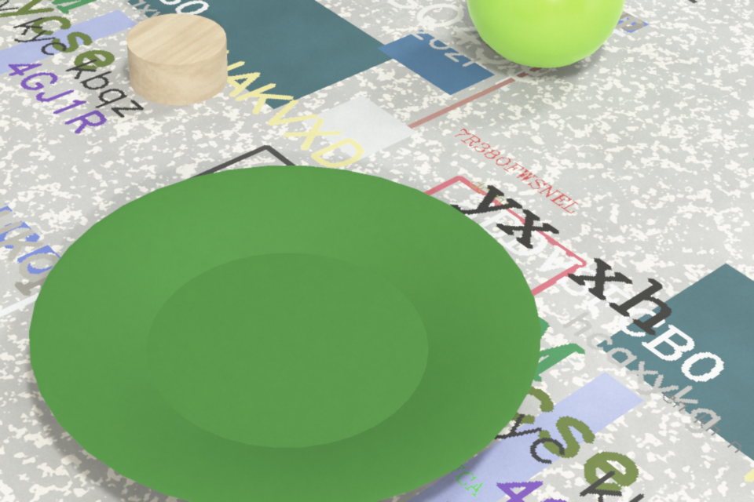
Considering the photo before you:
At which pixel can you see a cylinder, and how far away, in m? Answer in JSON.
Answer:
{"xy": [177, 59], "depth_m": 0.571}

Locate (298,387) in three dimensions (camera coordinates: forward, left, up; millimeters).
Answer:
(448, 26, -45)

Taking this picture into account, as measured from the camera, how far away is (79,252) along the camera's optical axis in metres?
0.48

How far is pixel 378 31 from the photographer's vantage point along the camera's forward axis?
0.63 m

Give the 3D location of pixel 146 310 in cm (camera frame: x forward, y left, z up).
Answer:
(47.2, 8.0, -2.1)

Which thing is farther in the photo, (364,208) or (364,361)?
(364,208)

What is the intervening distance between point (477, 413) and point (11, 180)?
0.22 metres

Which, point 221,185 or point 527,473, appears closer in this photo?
point 527,473

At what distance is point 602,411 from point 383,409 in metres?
0.07

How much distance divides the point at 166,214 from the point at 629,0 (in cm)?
28.4

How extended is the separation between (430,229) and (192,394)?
0.11 meters

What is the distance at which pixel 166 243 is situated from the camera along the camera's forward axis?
49.2 cm

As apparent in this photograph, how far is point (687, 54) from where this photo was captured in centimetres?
62.9

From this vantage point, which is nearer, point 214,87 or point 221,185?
point 221,185

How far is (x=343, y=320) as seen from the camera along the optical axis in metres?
0.47

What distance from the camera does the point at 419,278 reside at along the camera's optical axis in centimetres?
48.8

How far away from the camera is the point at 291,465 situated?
0.41 metres

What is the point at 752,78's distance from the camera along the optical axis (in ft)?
2.02
